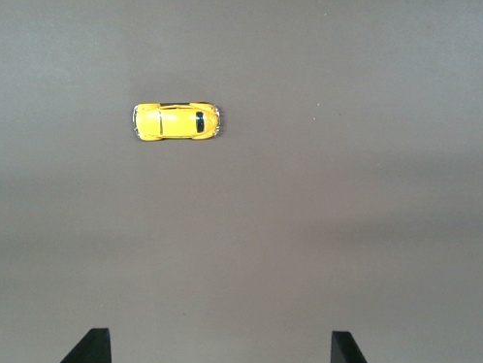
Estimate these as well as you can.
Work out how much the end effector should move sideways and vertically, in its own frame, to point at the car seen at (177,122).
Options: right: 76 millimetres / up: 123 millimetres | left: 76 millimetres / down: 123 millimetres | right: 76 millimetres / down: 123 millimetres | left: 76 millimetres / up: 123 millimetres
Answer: left: 76 millimetres / up: 123 millimetres
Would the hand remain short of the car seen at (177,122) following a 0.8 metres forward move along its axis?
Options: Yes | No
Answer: No
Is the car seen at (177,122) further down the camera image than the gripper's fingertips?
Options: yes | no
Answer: no
